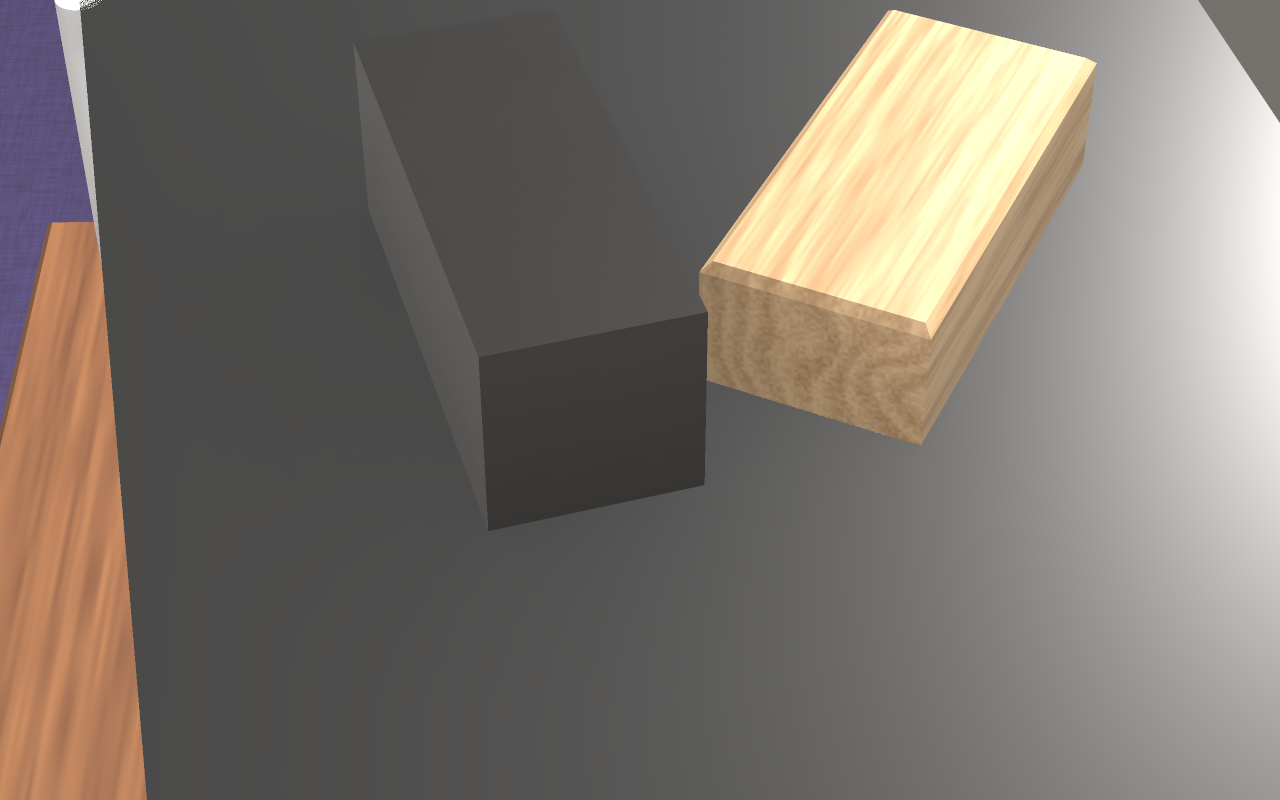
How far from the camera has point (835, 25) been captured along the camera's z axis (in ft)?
1.484

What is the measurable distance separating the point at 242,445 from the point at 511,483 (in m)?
0.043

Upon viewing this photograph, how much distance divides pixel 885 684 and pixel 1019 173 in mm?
87

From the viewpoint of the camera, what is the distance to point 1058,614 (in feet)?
1.139

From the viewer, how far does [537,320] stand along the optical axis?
0.344 metres

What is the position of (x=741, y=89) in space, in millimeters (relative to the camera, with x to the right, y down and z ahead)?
(17, -52, 438)

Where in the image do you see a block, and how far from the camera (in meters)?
[896,225], 0.373 meters

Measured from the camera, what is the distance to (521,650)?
0.343m

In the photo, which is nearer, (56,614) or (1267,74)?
(1267,74)

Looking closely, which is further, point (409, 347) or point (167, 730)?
point (409, 347)

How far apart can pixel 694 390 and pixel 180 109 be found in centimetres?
12.5

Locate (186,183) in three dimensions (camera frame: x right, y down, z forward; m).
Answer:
(-0.073, -0.035, 0.419)

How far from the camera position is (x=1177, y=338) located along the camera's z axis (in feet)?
1.278

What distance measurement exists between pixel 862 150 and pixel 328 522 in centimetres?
9.7

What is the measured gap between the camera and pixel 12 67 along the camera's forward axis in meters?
2.132

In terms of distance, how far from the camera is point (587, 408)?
0.350 meters

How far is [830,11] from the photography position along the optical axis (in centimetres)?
45.5

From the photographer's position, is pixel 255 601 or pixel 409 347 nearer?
pixel 255 601
